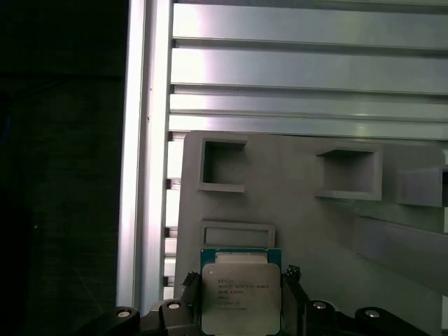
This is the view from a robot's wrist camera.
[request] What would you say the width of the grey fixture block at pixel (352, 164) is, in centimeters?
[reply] About 4.6 centimeters.
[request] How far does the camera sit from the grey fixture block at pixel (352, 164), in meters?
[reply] About 0.219 meters.
